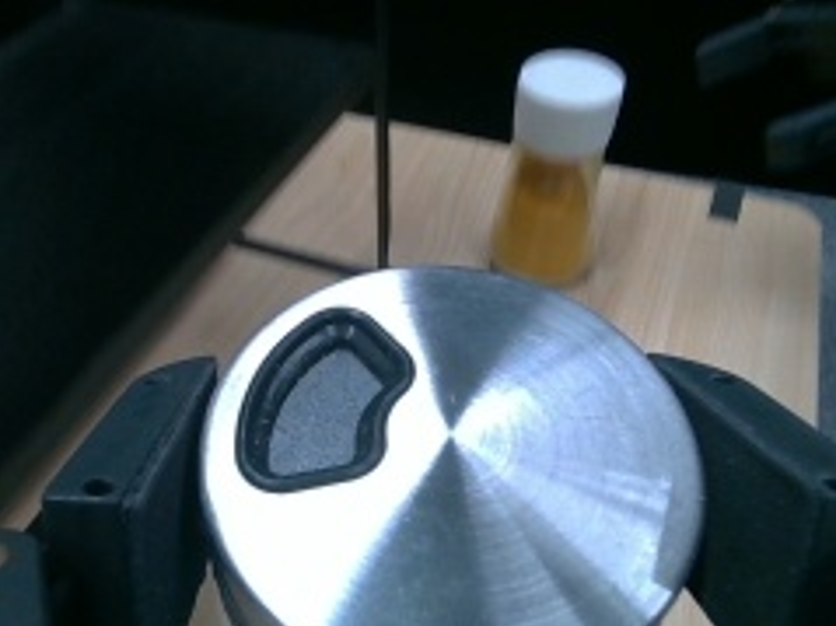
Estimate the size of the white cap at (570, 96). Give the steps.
Real size ≈ 7.7 cm
Edges: (570, 50), (570, 155)
Size in the image = 155 - 50 = 105 px
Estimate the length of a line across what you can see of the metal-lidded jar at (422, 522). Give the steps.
Real size ≈ 5.0 cm
Edges: (212, 526), (701, 518)
Size in the image = sqrt((701 - 212)^2 + (526 - 518)^2) = 489 px
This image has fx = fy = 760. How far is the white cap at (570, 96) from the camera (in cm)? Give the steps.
Depth = focal length * real size / size in the image = 760 * 7.7 / 105 = 55.7 cm
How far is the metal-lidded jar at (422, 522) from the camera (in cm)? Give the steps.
Depth = focal length * real size / size in the image = 760 * 5.0 / 489 = 7.8 cm
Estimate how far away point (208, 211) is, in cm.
37.1
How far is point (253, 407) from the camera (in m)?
0.085
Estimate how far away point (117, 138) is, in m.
0.420
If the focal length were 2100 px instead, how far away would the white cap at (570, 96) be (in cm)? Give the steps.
Depth = focal length * real size / size in the image = 2100 * 7.7 / 105 = 154.0 cm
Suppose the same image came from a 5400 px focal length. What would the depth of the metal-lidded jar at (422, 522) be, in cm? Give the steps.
Depth = focal length * real size / size in the image = 5400 * 5.0 / 489 = 55.2 cm
